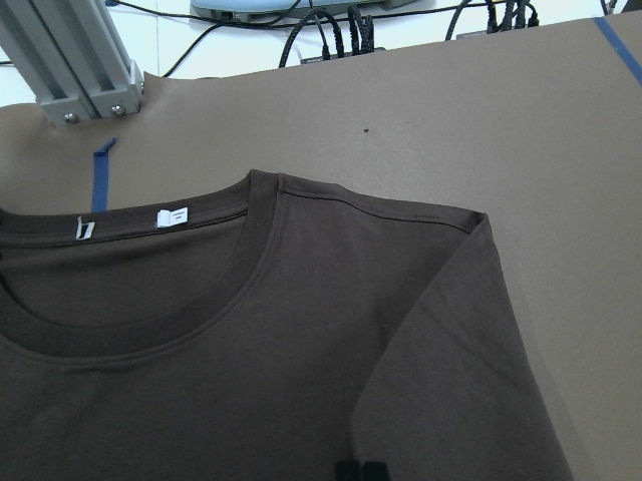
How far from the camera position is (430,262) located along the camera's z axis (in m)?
0.274

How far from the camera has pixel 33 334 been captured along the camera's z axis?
0.260 metres

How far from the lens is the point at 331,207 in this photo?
0.965 feet

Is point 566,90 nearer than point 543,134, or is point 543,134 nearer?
point 543,134

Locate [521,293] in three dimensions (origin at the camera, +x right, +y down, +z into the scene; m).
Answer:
(0.114, 0.031, 0.265)

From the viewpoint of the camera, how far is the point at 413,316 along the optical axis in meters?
0.259

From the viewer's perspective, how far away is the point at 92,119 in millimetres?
338

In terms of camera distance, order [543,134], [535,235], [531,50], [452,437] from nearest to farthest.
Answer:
[452,437]
[535,235]
[543,134]
[531,50]

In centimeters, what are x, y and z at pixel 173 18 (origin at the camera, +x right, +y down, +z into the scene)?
(-18.5, -27.4, 57.5)

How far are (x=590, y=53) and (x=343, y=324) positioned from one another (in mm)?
298

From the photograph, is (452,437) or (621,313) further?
(621,313)

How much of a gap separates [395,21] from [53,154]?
1.334ft

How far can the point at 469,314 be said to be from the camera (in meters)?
0.259

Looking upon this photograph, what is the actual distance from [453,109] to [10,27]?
0.946 ft

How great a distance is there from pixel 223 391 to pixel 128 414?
4.9 cm

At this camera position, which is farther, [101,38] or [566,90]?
[566,90]

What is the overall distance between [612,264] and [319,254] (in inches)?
6.81

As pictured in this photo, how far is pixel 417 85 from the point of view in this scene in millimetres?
352

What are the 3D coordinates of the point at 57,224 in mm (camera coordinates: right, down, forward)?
(-169, -9, 295)

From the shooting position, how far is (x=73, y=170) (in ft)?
1.047

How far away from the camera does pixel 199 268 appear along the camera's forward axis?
27.8 centimetres

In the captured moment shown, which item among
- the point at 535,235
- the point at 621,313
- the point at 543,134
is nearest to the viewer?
the point at 621,313

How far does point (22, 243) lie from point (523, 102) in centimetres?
35.4
